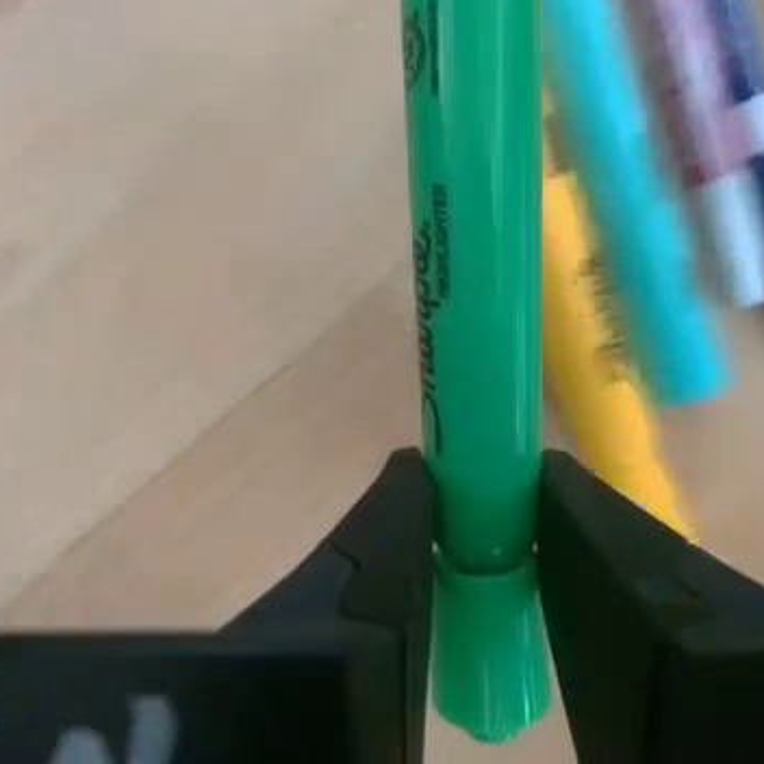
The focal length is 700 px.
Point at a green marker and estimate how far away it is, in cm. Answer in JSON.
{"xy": [469, 18], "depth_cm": 8.9}
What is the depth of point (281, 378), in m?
0.161
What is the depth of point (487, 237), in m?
0.094
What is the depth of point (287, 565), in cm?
16.5
